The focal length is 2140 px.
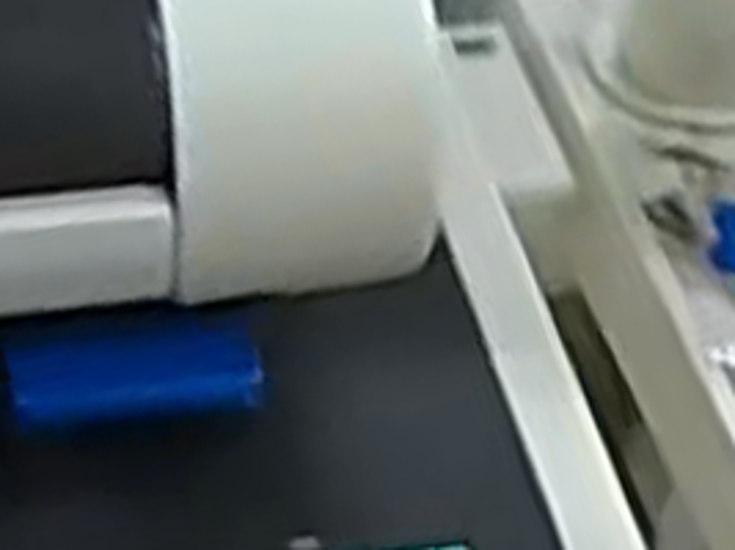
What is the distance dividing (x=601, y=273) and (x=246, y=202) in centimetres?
43.2

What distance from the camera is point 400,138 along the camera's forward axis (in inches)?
13.79

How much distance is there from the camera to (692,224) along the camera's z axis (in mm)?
749

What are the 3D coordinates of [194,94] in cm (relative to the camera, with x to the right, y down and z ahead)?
(-2.7, -2.8, 33.8)

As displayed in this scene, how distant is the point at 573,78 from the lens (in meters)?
0.795

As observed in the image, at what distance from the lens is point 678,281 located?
723mm

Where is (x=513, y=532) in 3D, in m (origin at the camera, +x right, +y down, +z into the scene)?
(0.026, 0.046, 0.387)

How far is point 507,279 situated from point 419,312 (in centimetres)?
2.4

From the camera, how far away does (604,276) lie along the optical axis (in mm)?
760

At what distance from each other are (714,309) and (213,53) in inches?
16.31

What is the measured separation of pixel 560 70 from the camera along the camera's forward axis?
0.801 meters

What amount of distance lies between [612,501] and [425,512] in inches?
1.37

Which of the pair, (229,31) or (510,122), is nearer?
(229,31)

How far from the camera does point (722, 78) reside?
780 millimetres

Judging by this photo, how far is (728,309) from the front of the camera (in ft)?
2.377

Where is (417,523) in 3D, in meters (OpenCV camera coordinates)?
(0.009, 0.045, 0.387)

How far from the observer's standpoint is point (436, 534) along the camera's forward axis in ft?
1.266

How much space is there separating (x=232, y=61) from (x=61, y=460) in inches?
3.38
